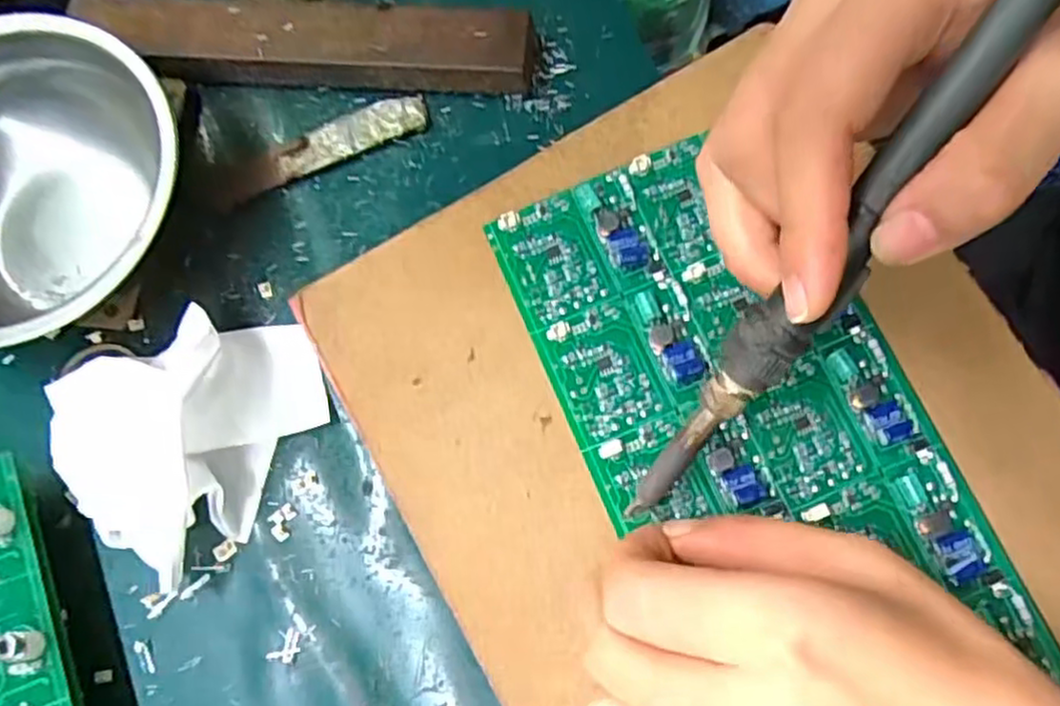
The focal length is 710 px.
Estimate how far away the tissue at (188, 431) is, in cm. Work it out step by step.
Edges: (74, 504), (320, 366)
Real span ~ 10.4 cm
Span in pixels = sqrt((320 - 74)**2 + (504 - 366)**2) = 282 px
Depth = focal length * real span / span in pixels = 710 * 10.4 / 282 = 26.2 cm
